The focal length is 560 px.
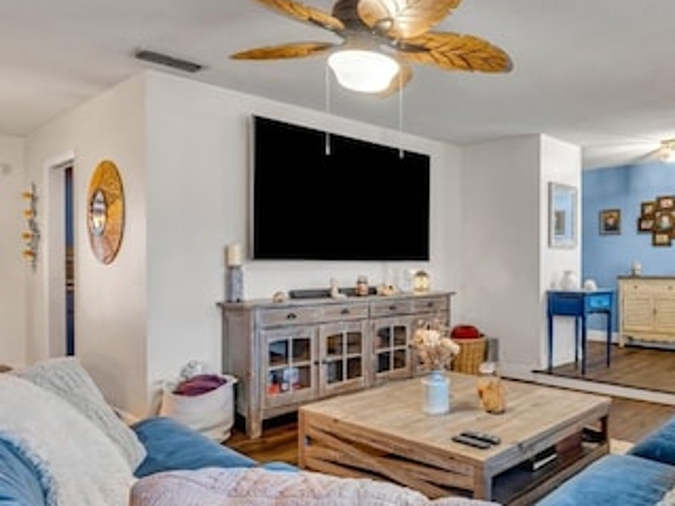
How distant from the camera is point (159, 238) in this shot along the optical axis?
3808 millimetres

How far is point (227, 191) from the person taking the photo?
13.5 feet

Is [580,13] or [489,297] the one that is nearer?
[580,13]

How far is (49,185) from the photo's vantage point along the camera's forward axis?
535 centimetres

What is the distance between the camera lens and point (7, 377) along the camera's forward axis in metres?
1.55

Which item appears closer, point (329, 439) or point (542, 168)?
point (329, 439)

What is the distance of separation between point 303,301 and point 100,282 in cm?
138

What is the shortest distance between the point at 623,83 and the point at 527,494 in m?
2.59

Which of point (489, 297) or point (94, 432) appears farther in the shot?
point (489, 297)

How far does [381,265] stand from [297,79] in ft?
6.18

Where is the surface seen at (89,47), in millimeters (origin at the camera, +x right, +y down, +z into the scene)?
(-1235, -1085, 3396)

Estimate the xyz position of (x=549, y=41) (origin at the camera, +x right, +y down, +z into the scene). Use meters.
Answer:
(1.10, -1.10, 2.72)

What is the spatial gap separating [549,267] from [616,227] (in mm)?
2188

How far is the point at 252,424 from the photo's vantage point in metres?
3.77

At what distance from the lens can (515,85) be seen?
137 inches

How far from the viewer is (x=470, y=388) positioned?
9.00 ft

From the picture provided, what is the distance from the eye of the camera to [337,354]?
4226mm

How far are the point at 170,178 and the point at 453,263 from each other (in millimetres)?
2744

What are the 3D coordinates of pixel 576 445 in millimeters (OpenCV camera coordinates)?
(1136, 918, 2436)

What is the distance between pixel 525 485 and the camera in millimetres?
2111

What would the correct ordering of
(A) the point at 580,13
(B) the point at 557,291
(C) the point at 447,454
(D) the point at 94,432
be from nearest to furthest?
1. (D) the point at 94,432
2. (C) the point at 447,454
3. (A) the point at 580,13
4. (B) the point at 557,291

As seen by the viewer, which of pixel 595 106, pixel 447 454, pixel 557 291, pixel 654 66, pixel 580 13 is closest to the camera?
pixel 447 454

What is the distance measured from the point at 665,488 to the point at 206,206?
3.28 m
